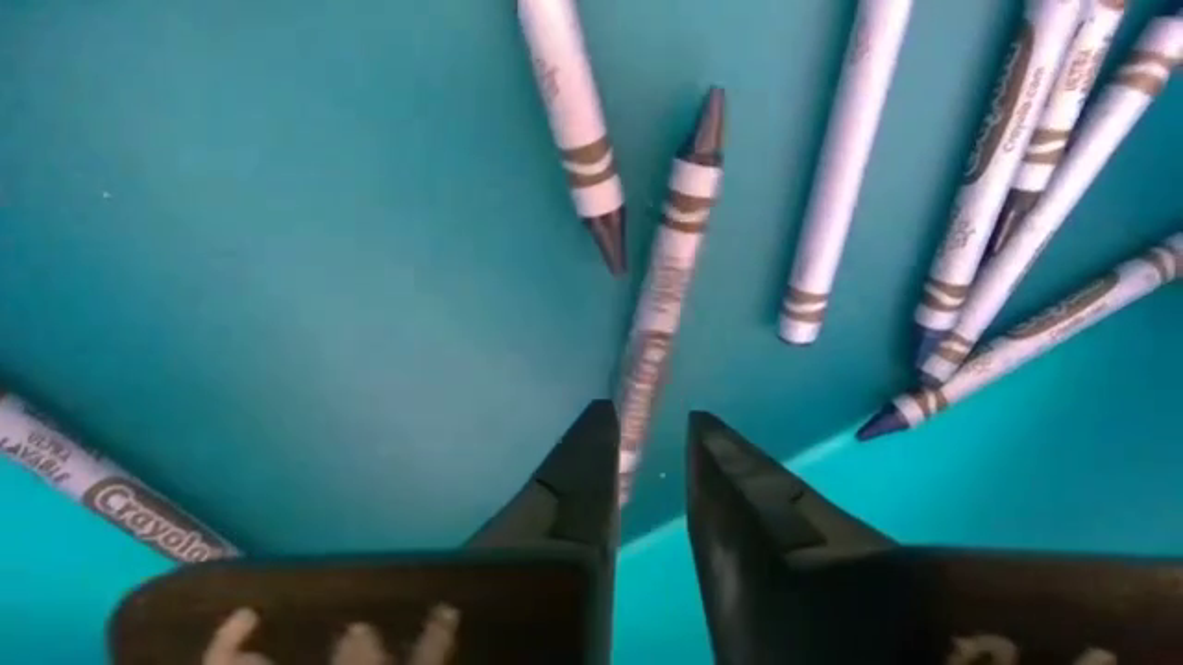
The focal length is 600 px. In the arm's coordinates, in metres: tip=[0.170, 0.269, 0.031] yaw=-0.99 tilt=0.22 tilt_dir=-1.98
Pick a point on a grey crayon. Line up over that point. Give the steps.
Grey crayon: pixel (662, 298)
Going straight down, the gripper lands at: (640, 389)
Offset right in the image ≈ 0.004 m
Offset up in the image ≈ 0.020 m
Image right, in the arm's axes = (cos(yaw), sin(yaw)) = (cos(-0.99), sin(-0.99)) = (0.549, -0.836)
Image up, in the arm's axes = (-sin(yaw), cos(yaw)) = (0.836, 0.549)
Move = offset right * image right + offset up * image up = 0.004 * (0.549, -0.836) + 0.020 * (0.836, 0.549) = (0.019, 0.008) m
New position = tip + move = (0.170, 0.269) + (0.019, 0.008) = (0.189, 0.277) m
Length of the move = sqrt(0.019^2 + 0.008^2) = 0.021 m
Already lined up (within 0.02 m)? 0.021 >= 0.02, so no
